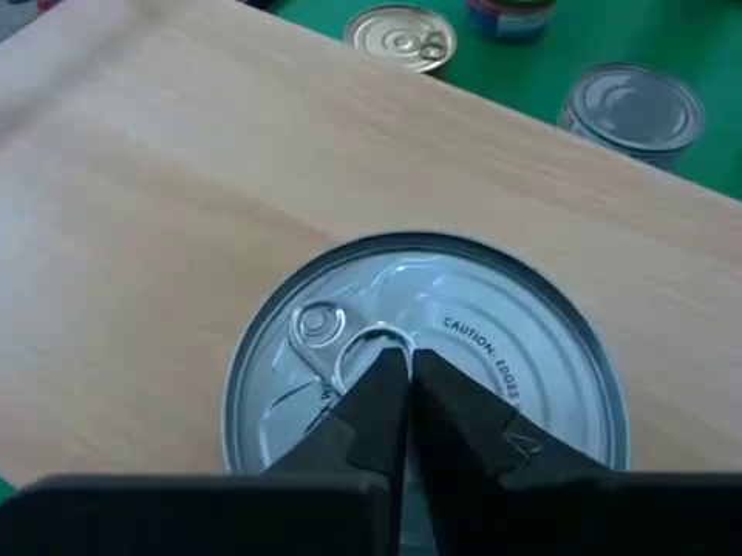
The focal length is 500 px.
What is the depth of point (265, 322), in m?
0.125
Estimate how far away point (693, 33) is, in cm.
45.9
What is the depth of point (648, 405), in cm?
15.1
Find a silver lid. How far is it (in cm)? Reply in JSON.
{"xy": [639, 107], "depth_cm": 32.0}
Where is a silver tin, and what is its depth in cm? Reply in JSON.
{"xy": [411, 291], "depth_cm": 12.8}
